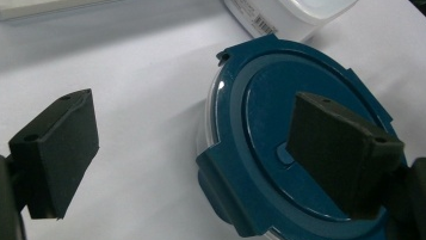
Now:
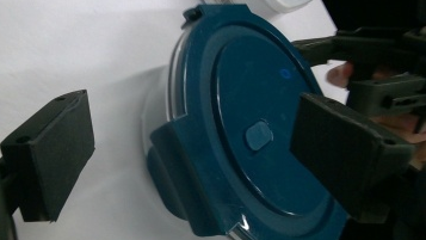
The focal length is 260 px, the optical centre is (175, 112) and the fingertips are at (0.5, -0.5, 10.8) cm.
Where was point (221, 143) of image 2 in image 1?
[253, 161]
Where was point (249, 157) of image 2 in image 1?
[282, 170]
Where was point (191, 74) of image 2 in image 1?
[221, 109]
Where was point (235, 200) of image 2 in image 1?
[269, 206]
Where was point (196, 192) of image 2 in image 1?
[234, 202]
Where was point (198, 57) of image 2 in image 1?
[227, 93]
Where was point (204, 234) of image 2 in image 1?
[247, 235]
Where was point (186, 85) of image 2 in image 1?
[218, 119]
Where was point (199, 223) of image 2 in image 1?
[242, 227]
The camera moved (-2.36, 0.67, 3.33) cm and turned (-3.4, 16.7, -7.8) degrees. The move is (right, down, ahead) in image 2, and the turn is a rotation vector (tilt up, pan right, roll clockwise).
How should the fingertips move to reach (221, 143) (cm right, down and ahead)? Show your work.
Match in image 1: (253, 161)
Lens distortion: small
With the camera's turn undone = (253, 161) rotated by (3.4, -16.7, 7.8) degrees = (169, 148)
Parallax in x = 169 - 221 = -52 px
Pixels from centre = 169 - 175 = -6 px
Depth = (focal length · move right - pixels from centre · move ahead) / parallax = (260 · (-2.36) - (-6) · 3.33) / (-52) = (-613.6 - (-19.98)) / (-52) = -593.62 / (-52) = 11.4 cm
Right of the camera = (x - centre x) · depth / focal length = (221 - 175) · 11.4 / 260 = 2.0 cm
Down from the camera = (y - centre y) · depth / focal length = (143 - 112) · 11.4 / 260 = 1.4 cm
Offset = (right, down, depth) - fingertips = (2.0, 1.4, 11.4) - (0.5, -0.5, 10.8) = (1.5, 1.9, 0.6) cm
Between the fingers? no
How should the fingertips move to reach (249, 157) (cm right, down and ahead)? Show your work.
Match in image 1: (282, 170)
Lens distortion: small
With the camera's turn undone = (282, 170) rotated by (3.4, -16.7, 7.8) degrees = (193, 159)
Parallax in x = 193 - 249 = -56 px
Pixels from centre = 193 - 175 = 18 px
Depth = (focal length · move right - pixels from centre · move ahead) / parallax = (260 · (-2.36) - 18 · 3.33) / (-56) = (-613.6 - 59.94) / (-56) = -673.54 / (-56) = 12.0 cm
Right of the camera = (x - centre x) · depth / focal length = (249 - 175) · 12.0 / 260 = 3.4 cm
Down from the camera = (y - centre y) · depth / focal length = (157 - 112) · 12.0 / 260 = 2.1 cm
Offset = (right, down, depth) - fingertips = (3.4, 2.1, 12.0) - (0.5, -0.5, 10.8) = (2.9, 2.6, 1.2) cm
Between the fingers? no
